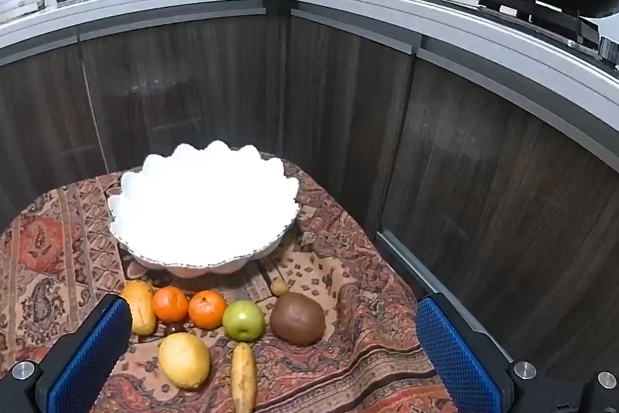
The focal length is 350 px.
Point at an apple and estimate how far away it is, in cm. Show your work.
Location: (244, 320)
Opposite edges: (222, 320), (265, 322)
Size in the image = √((265 - 222)² + (322 - 320)²) = 43 px
Actual size ≈ 4.8 cm
Depth = focal length × actual size / size in the image = 350 × 4.8 / 43 = 39.1 cm
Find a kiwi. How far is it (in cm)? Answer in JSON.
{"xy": [298, 319], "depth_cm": 36.2}
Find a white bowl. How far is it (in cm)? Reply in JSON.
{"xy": [207, 213], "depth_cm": 55.2}
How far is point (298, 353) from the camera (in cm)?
36.7
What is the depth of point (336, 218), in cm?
53.7
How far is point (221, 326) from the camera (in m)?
0.396
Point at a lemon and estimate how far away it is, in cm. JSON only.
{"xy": [184, 360], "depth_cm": 31.4}
